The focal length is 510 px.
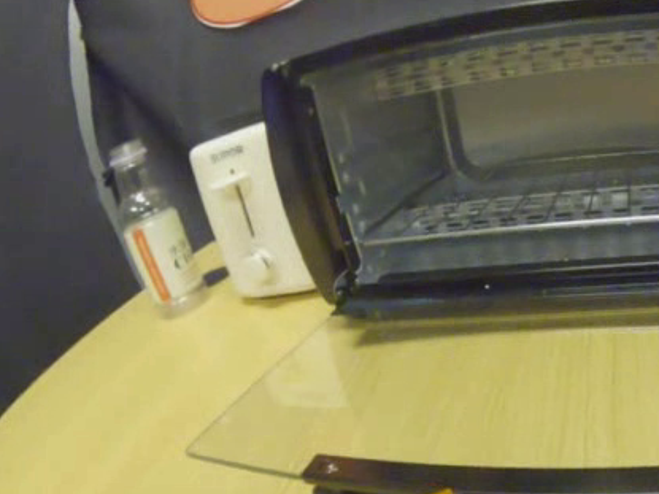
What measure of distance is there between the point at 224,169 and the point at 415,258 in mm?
195

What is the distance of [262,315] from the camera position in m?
0.45

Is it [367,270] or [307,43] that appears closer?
[367,270]

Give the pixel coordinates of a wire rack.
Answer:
(556, 207)

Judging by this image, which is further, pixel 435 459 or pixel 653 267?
pixel 653 267

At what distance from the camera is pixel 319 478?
166mm

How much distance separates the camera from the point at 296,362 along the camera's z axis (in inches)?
13.40

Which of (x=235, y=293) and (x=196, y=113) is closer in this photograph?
(x=235, y=293)

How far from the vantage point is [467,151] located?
19.20 inches

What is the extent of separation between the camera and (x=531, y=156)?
456 mm

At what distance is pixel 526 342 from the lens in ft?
0.88

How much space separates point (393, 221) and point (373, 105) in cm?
9.9

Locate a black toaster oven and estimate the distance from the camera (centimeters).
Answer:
[581, 145], 42.7 centimeters

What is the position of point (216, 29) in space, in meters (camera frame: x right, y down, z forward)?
(-0.229, -0.377, 0.727)

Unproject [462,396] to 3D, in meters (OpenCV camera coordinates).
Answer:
(0.063, 0.085, 0.239)

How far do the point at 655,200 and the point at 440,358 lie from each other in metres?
0.18

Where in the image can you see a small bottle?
(153, 231)

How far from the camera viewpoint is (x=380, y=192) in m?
0.37

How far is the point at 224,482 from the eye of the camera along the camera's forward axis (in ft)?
0.78

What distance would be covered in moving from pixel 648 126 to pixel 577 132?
2.66 inches

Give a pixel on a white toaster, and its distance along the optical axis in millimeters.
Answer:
[250,210], 424 millimeters
